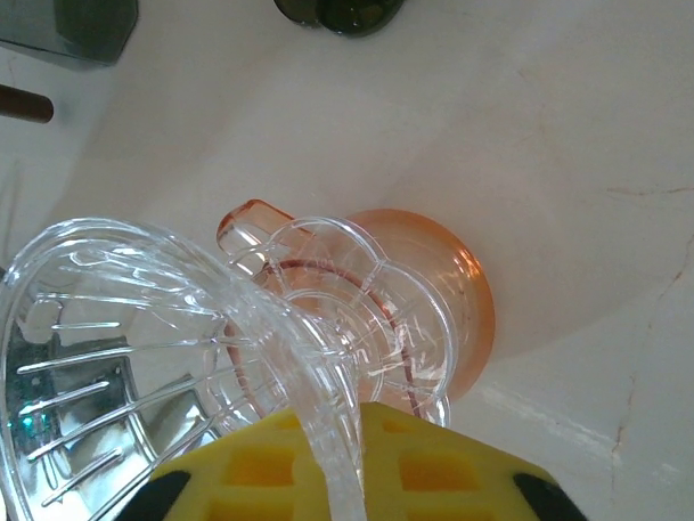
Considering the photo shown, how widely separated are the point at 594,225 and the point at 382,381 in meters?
0.112

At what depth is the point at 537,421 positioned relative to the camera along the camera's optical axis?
0.695 feet

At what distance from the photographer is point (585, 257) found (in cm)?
19.4

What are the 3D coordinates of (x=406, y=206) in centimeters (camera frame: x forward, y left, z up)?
(22.6, -3.0, 2.7)

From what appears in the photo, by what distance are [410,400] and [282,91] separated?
0.176 m

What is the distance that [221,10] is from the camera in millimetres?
257

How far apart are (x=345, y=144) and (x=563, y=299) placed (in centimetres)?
13.0

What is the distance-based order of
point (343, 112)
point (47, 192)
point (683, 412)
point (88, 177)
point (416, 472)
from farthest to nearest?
point (47, 192)
point (88, 177)
point (343, 112)
point (683, 412)
point (416, 472)

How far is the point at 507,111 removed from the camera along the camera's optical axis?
0.654ft

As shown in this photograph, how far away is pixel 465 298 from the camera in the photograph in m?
0.217

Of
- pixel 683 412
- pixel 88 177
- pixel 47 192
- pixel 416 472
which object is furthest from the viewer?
pixel 47 192

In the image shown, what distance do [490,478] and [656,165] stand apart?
170 millimetres

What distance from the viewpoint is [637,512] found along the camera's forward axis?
0.198 metres

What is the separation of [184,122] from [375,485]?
270 millimetres

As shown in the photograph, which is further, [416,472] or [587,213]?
[587,213]

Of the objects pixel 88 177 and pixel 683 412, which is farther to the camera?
pixel 88 177

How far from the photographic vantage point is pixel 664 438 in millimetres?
190

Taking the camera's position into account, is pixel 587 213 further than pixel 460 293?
No

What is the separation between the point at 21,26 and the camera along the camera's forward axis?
9.69 inches

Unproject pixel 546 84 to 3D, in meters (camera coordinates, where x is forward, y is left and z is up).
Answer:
(0.191, -0.085, 0.075)

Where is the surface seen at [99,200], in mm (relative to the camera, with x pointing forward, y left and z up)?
(324, 181, 44)

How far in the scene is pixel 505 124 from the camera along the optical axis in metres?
0.200

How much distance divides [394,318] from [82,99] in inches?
11.39
